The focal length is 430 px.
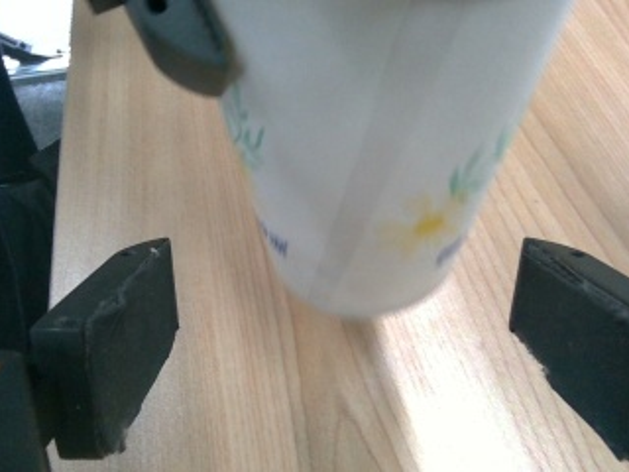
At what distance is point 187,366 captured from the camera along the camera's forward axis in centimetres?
15.1

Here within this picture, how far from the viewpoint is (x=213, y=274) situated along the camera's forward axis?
16.8cm

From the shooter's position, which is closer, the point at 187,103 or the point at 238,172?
the point at 238,172

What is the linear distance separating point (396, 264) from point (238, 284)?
0.292ft

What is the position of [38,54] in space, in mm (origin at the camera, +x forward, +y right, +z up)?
(1080, -714, 471)

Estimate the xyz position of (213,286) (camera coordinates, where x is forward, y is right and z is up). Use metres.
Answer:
(0.166, -0.040, -0.020)

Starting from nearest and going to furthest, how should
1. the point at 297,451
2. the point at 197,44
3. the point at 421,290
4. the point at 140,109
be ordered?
the point at 197,44, the point at 421,290, the point at 297,451, the point at 140,109

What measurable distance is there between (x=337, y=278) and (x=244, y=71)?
0.050m

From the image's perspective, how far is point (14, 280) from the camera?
229 mm

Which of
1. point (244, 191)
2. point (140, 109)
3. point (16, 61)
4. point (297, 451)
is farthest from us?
point (16, 61)

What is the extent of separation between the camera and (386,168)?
0.239ft

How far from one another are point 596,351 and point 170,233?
0.152 m

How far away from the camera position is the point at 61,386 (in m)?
0.065

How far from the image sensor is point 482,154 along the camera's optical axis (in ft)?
0.246

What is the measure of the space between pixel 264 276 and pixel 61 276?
0.266ft

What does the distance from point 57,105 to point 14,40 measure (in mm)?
246

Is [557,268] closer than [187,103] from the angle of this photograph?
Yes

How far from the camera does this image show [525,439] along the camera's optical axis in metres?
0.142

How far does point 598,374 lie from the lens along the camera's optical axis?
0.071 m

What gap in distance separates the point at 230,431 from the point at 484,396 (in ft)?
0.286

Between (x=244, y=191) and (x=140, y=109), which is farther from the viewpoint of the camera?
(x=140, y=109)

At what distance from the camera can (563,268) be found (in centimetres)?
8.1

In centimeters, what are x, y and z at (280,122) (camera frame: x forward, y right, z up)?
(7.1, -0.6, 1.9)
